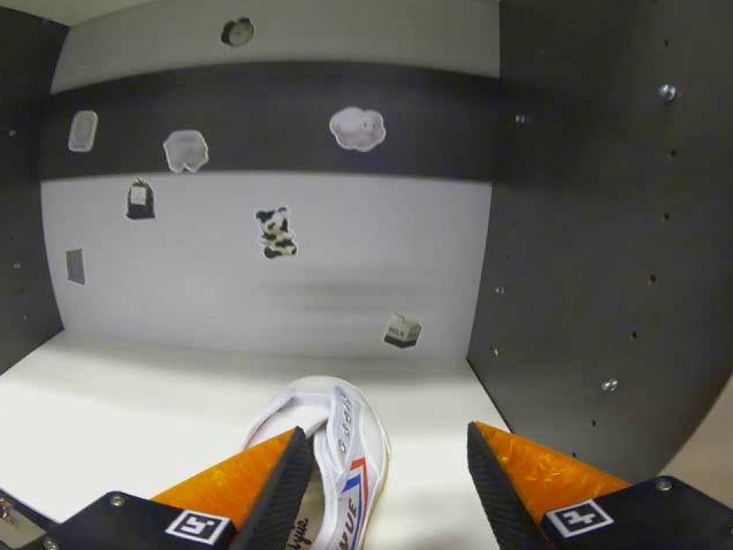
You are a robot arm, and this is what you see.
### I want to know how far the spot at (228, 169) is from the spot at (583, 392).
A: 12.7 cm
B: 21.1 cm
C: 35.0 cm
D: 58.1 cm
C

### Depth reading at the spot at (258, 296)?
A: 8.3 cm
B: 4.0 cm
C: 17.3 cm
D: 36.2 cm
D

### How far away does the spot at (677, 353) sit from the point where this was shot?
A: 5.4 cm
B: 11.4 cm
B

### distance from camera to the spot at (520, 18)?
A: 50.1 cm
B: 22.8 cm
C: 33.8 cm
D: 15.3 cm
B

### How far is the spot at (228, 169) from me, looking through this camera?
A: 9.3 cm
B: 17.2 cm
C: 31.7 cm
C

